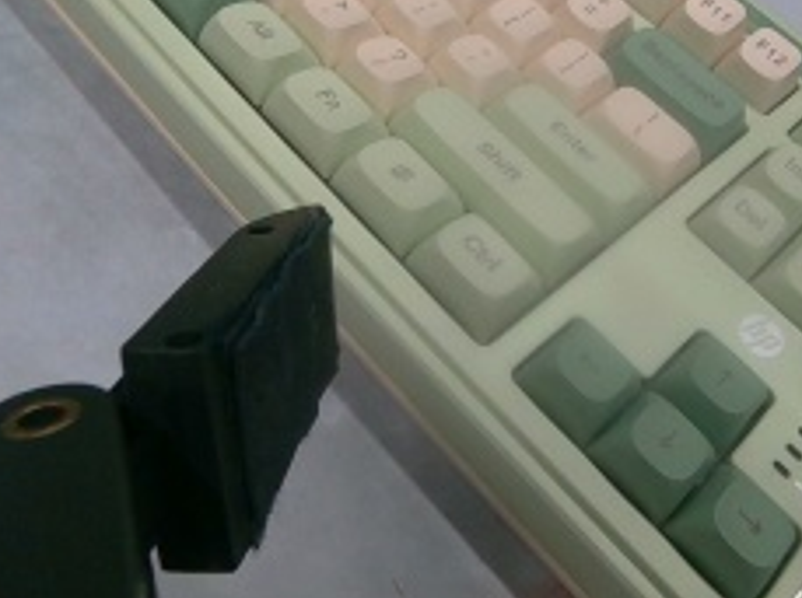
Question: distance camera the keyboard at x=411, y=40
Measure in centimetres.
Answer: Approx. 17.8 cm.

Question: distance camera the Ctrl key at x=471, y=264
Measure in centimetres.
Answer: Approx. 14.5 cm.

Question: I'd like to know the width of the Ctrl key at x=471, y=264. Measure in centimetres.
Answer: Approx. 2.2 cm.

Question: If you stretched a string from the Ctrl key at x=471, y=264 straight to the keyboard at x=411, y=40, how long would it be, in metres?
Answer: Approx. 0.063 m.

